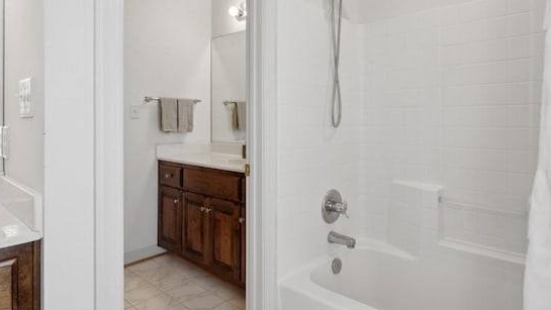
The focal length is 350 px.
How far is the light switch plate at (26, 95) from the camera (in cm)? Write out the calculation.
Edge pixels: (25, 77), (26, 118)
Actual size ~ 12.4 cm
Apparent size = sqrt((26 - 25)**2 + (118 - 77)**2) = 41 px
Distance = focal length * actual size / apparent size = 350 * 12.4 / 41 = 105.9 cm
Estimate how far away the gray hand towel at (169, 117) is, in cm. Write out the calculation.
Edge pixels: (168, 97), (168, 132)
Actual size ~ 31.2 cm
Apparent size = 132 - 97 = 35 px
Distance = focal length * actual size / apparent size = 350 * 31.2 / 35 = 312.0 cm
